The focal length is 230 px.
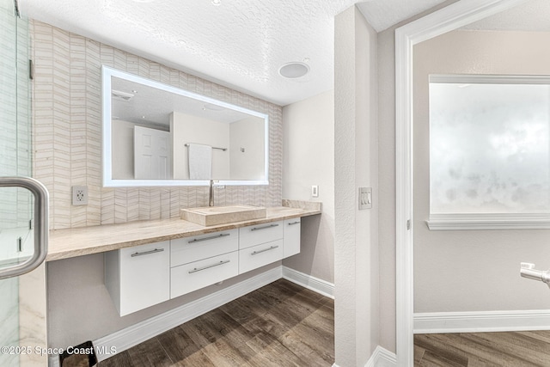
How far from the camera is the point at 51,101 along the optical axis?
1.36m

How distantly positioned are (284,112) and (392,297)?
2113 mm

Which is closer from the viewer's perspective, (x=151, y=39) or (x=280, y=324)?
(x=151, y=39)

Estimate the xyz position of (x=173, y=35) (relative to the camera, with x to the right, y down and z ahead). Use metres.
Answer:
(-0.65, -0.94, 1.46)

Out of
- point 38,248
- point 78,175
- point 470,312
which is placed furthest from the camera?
point 470,312

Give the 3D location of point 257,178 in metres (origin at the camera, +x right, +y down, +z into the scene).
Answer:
(-0.19, -0.06, 2.50)

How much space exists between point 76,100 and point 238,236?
1.38 m

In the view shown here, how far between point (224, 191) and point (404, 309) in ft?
5.49

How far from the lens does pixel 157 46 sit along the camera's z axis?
1572 mm

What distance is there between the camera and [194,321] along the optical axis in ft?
6.17

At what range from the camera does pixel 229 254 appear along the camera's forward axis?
5.56 feet

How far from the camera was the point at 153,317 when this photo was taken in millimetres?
1719

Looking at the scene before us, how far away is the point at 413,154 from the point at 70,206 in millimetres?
2373

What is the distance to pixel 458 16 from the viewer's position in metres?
1.17

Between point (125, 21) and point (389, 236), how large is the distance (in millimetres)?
2026

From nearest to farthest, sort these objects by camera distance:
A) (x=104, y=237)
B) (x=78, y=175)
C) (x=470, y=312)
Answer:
(x=104, y=237) → (x=78, y=175) → (x=470, y=312)

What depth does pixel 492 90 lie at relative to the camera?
173 centimetres

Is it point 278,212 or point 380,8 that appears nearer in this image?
point 380,8

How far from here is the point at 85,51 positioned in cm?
147

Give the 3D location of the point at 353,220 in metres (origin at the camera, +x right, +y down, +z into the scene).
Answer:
(0.41, 0.20, 1.21)

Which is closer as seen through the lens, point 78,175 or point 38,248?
point 38,248

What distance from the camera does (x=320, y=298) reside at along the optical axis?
225 centimetres

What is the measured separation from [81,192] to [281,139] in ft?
6.29
